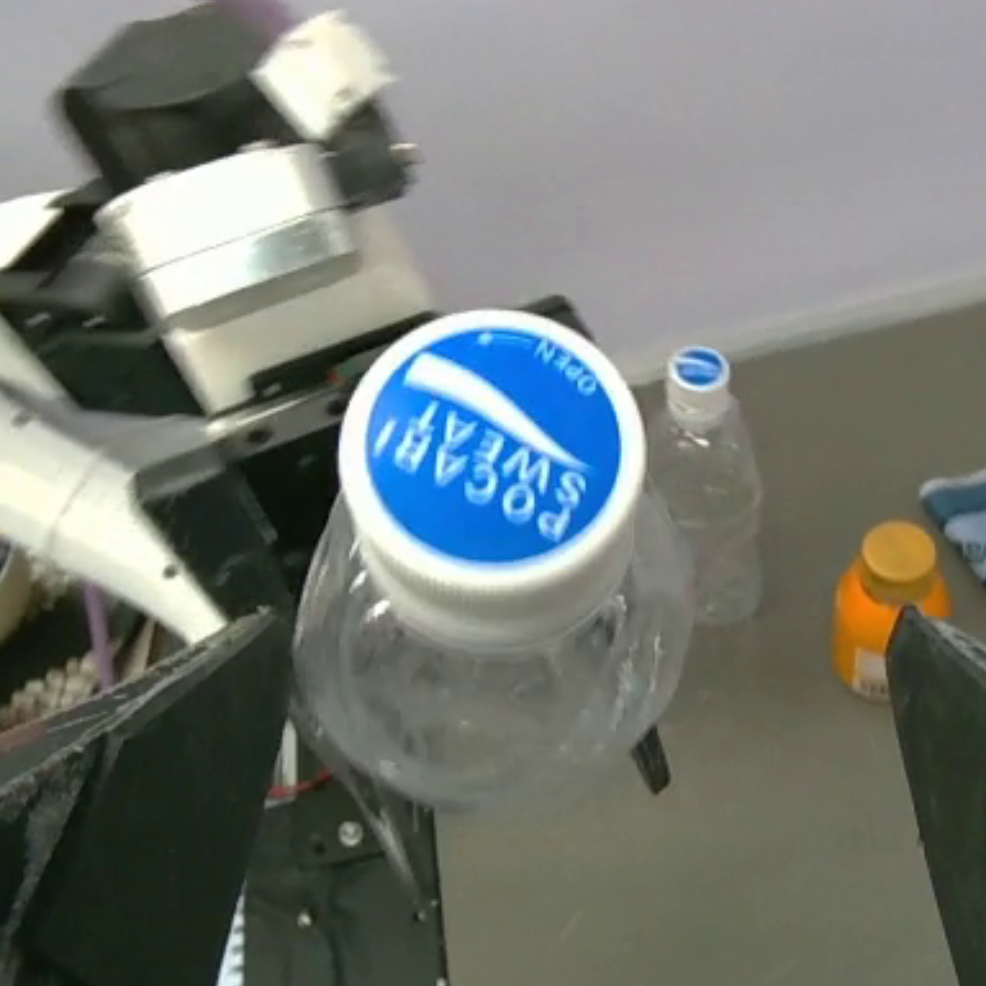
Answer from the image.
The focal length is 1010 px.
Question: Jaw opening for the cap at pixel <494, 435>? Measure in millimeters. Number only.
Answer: 32

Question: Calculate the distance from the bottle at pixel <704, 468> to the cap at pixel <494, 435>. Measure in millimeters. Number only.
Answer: 439

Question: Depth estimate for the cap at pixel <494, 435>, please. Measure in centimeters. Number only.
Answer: 10.7

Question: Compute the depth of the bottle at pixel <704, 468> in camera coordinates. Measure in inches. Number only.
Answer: 21.3

